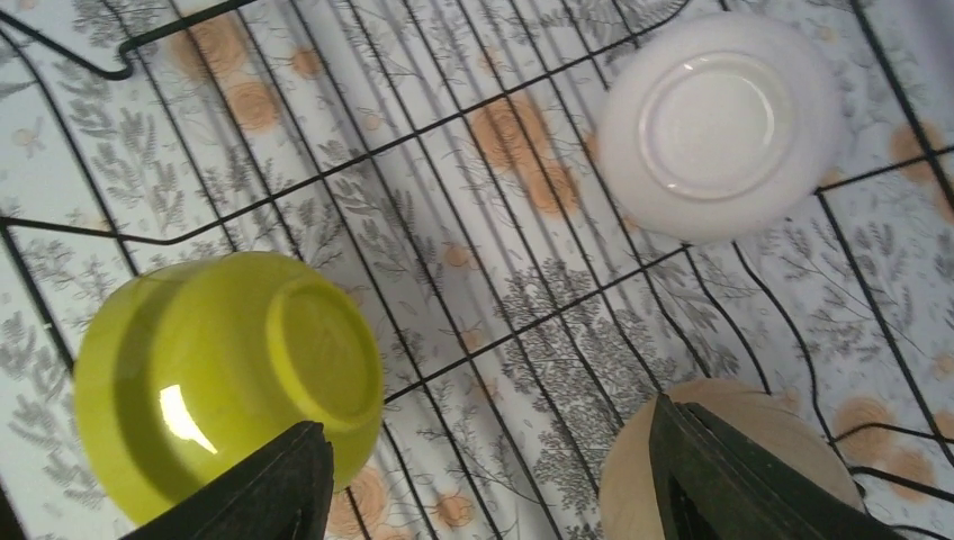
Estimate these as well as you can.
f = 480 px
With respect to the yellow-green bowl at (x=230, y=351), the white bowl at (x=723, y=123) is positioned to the right in the frame.
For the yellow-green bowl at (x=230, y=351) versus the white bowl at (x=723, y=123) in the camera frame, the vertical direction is down.
